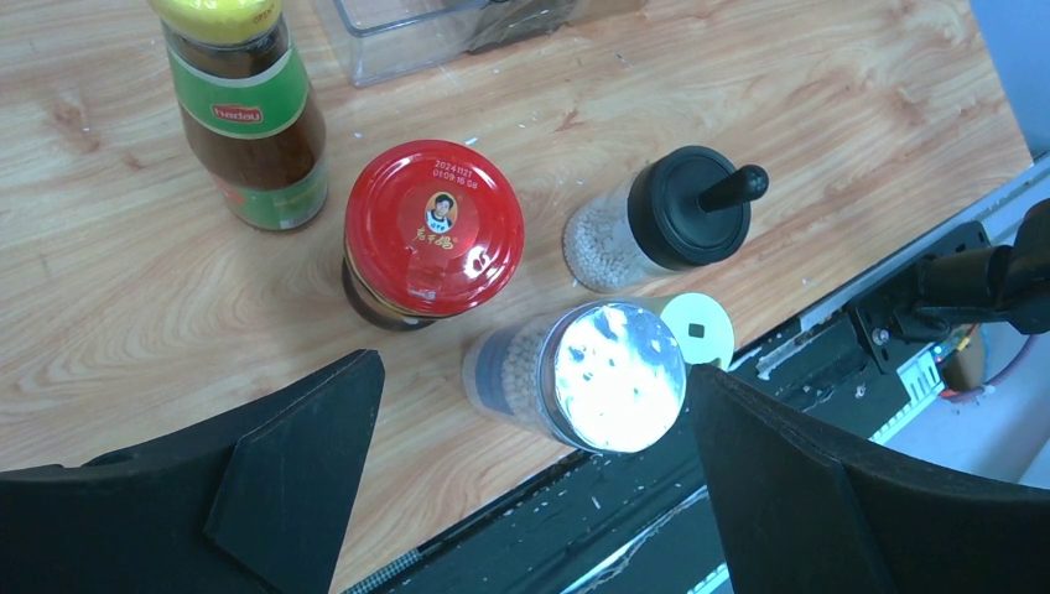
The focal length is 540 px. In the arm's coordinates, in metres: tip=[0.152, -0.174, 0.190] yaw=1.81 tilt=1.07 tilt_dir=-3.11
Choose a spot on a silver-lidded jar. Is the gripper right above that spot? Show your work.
Silver-lidded jar: pixel (573, 374)
Where the gripper would land: (429, 377)
Error right in the picture ~ 0.029 m
Error up in the picture ~ 0.000 m
Picture right, in the arm's axes = (cos(yaw), sin(yaw)) = (cos(1.81), sin(1.81)) = (-0.237, 0.972)
Picture up, in the arm's axes = (-sin(yaw), cos(yaw)) = (-0.972, -0.237)
Move = error right * picture right + error up * picture up = 0.029 * (-0.237, 0.972) + 0.000 * (-0.972, -0.237) = (-0.007, 0.028) m
Goal = tip + move = (0.152, -0.174) + (-0.007, 0.028) = (0.145, -0.146) m
Distance to move = sqrt((-0.007)**2 + 0.028**2) = 0.029 m
Lined up (within 0.02 m)? 0.029 >= 0.02, so no
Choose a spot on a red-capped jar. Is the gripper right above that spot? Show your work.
Red-capped jar: pixel (435, 223)
Where the gripper would land: (429, 377)
Error right in the picture ~ -0.021 m
Error up in the picture ~ 0.053 m
Picture right, in the arm's axes = (cos(yaw), sin(yaw)) = (cos(1.81), sin(1.81)) = (-0.237, 0.972)
Picture up, in the arm's axes = (-sin(yaw), cos(yaw)) = (-0.972, -0.237)
Move = error right * picture right + error up * picture up = -0.021 * (-0.237, 0.972) + 0.053 * (-0.972, -0.237) = (-0.047, -0.033) m
Goal = tip + move = (0.152, -0.174) + (-0.047, -0.033) = (0.105, -0.207) m
Distance to move = sqrt((-0.047)**2 + (-0.033)**2) = 0.057 m
Lined up (within 0.02 m)? 0.057 >= 0.02, so no
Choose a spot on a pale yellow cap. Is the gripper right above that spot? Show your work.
Pale yellow cap: pixel (228, 30)
Where the gripper would land: (429, 377)
Error right in the picture ~ -0.083 m
Error up in the picture ~ 0.083 m
Picture right, in the arm's axes = (cos(yaw), sin(yaw)) = (cos(1.81), sin(1.81)) = (-0.237, 0.972)
Picture up, in the arm's axes = (-sin(yaw), cos(yaw)) = (-0.972, -0.237)
Move = error right * picture right + error up * picture up = -0.083 * (-0.237, 0.972) + 0.083 * (-0.972, -0.237) = (-0.061, -0.100) m
Goal = tip + move = (0.152, -0.174) + (-0.061, -0.100) = (0.091, -0.274) m
Distance to move = sqrt((-0.061)**2 + (-0.100)**2) = 0.117 m
Lined up (within 0.02 m)? 0.117 >= 0.02, so no
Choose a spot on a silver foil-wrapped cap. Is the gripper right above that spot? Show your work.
Silver foil-wrapped cap: pixel (618, 396)
Where the gripper would land: (429, 377)
Error right in the picture ~ 0.046 m
Error up in the picture ~ -0.008 m
Picture right, in the arm's axes = (cos(yaw), sin(yaw)) = (cos(1.81), sin(1.81)) = (-0.237, 0.972)
Picture up, in the arm's axes = (-sin(yaw), cos(yaw)) = (-0.972, -0.237)
Move = error right * picture right + error up * picture up = 0.046 * (-0.237, 0.972) + (-0.008) * (-0.972, -0.237) = (-0.003, 0.047) m
Goal = tip + move = (0.152, -0.174) + (-0.003, 0.047) = (0.149, -0.127) m
Distance to move = sqrt((-0.003)**2 + 0.047**2) = 0.047 m
Lined up (within 0.02 m)? 0.047 >= 0.02, so no
